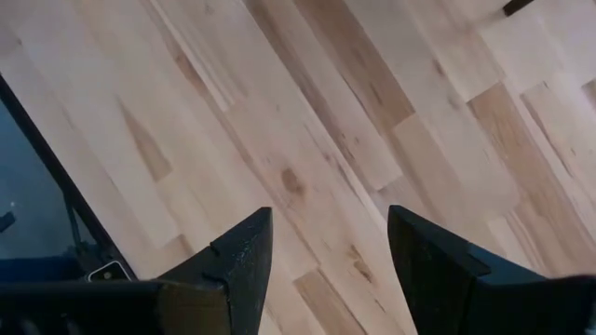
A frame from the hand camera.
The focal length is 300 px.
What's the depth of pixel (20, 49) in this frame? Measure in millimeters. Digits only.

386

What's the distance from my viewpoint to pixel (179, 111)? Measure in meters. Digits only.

0.358

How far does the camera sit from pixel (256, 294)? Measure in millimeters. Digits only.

80

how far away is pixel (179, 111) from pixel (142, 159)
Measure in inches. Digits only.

3.1

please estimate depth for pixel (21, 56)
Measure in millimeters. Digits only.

387

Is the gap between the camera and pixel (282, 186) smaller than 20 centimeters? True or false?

false

